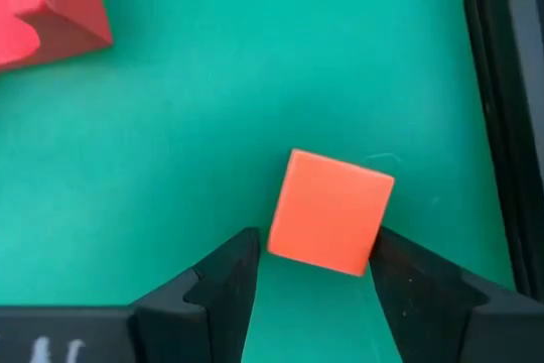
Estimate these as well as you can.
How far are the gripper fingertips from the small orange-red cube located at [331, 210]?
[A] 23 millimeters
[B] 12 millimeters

A

